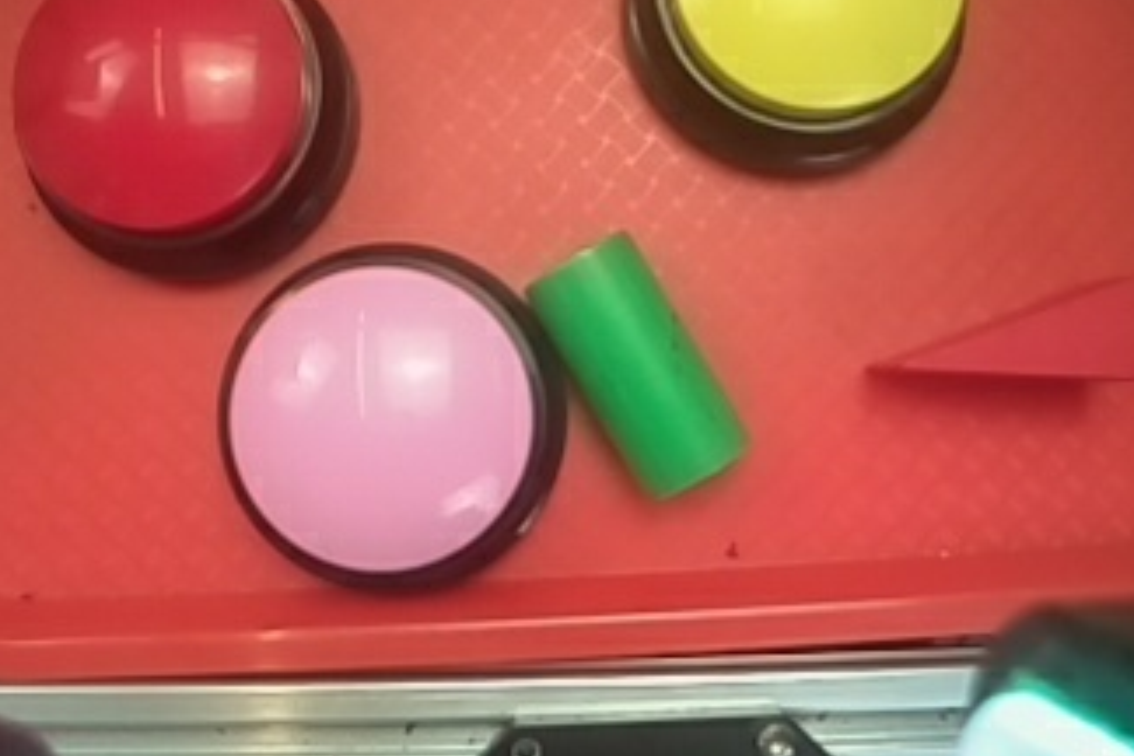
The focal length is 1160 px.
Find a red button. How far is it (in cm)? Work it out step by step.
Pixel: (166, 82)
Opposite edges: (15, 89), (316, 89)
Span in the image = 316 - 15 = 301 px
Real span: about 7.5 cm
Distance from the camera = focal length * real span / span in the image = 1160 * 7.5 / 301 = 28.9 cm
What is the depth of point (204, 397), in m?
0.30
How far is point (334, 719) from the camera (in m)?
0.29
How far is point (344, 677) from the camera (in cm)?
29.4
